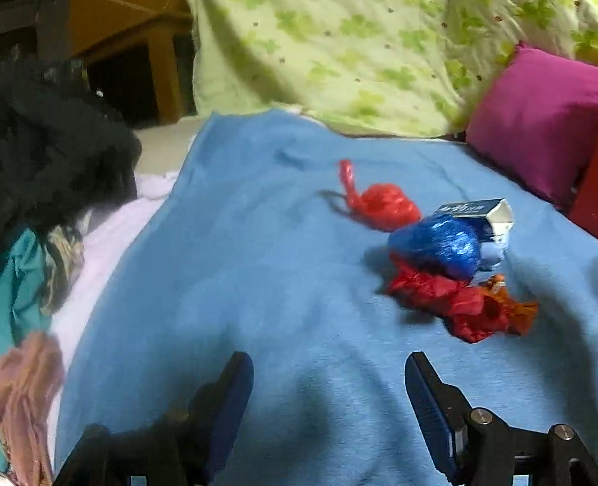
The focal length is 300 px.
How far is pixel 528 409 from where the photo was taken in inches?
6.34

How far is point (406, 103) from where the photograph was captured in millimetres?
807

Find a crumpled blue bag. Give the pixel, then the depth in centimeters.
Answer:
(438, 243), 24.7 centimeters

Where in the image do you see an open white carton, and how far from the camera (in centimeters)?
(485,218), 26.8 centimeters

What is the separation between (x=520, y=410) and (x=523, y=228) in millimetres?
295

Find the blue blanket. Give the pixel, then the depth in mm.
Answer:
[254, 287], 309 mm

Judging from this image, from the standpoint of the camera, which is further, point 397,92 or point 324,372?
point 397,92

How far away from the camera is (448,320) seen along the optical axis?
25.1cm

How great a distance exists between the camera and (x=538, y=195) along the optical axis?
44.2 cm

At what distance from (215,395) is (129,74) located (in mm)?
1052

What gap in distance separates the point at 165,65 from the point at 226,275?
807mm

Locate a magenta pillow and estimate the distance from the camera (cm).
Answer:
[539, 120], 40.5 cm

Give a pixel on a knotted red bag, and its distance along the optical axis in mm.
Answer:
[379, 203], 365 mm

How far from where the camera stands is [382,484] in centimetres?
14.6

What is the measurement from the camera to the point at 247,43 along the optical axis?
2.502ft

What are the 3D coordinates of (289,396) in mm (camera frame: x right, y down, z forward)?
(-9, 115, 207)

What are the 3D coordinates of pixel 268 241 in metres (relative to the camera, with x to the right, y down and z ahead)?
(-0.038, -0.002, 0.374)

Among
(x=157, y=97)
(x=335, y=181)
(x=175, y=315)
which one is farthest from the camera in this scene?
(x=157, y=97)

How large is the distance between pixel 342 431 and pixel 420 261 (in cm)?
16.7

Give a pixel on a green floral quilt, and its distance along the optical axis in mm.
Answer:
[377,31], 792 mm

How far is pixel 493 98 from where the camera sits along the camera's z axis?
542 millimetres

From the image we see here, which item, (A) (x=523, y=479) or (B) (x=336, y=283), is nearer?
(A) (x=523, y=479)

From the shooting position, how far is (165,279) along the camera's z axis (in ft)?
1.097
